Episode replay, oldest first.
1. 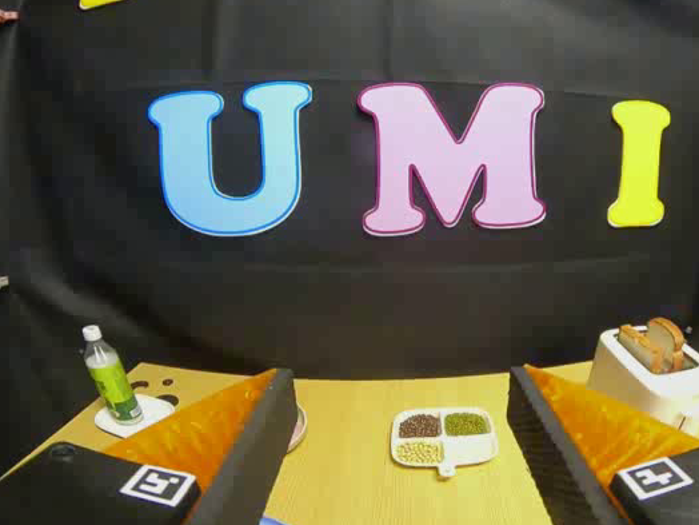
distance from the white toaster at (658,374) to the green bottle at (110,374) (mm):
807
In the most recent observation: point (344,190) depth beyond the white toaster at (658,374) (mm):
328
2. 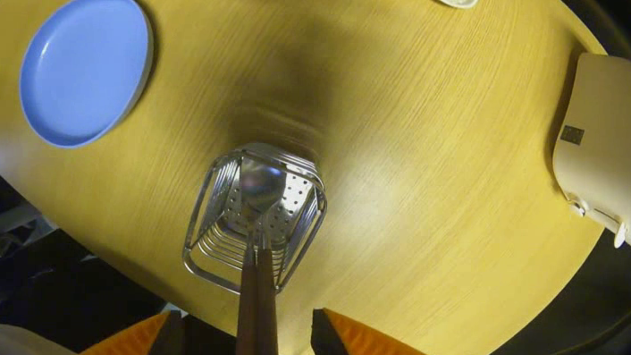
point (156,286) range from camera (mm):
294
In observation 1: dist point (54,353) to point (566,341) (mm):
1189
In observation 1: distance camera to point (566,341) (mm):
821
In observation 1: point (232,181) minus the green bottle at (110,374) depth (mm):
128
